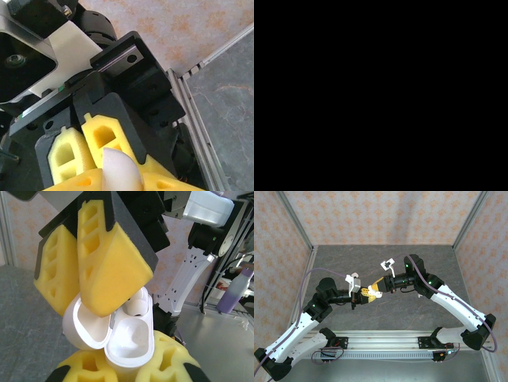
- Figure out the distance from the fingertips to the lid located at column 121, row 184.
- 0.9 centimetres
